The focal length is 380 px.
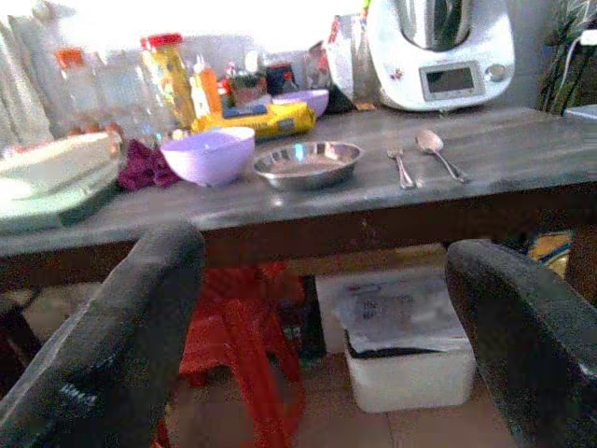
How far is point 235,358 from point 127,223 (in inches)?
14.66

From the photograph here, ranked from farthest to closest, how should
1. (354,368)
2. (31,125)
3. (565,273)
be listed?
1. (31,125)
2. (354,368)
3. (565,273)

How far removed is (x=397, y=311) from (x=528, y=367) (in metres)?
0.899

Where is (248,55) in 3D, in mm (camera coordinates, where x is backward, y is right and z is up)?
(-966, -135, 431)

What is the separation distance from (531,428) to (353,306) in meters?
0.917

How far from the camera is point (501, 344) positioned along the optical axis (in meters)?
0.077

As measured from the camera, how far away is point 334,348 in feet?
3.586

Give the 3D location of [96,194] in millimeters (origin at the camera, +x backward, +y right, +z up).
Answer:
(-534, -292, 39)

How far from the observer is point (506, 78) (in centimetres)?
74.6

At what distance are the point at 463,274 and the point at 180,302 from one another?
0.225 ft

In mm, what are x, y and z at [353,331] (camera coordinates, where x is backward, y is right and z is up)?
(-895, 125, -262)

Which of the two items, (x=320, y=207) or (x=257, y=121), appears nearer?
(x=320, y=207)

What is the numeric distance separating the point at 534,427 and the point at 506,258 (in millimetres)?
33

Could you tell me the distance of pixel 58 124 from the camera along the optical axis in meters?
1.018

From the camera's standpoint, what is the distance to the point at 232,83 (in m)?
0.881

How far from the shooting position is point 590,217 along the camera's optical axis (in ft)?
1.503

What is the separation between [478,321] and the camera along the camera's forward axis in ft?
0.284

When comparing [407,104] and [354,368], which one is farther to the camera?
[354,368]

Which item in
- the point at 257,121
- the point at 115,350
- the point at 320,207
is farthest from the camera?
the point at 257,121

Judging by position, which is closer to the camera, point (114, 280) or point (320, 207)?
point (114, 280)

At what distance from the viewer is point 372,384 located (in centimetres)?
90.8

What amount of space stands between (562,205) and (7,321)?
3.363 ft

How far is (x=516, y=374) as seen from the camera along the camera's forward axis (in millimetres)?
72
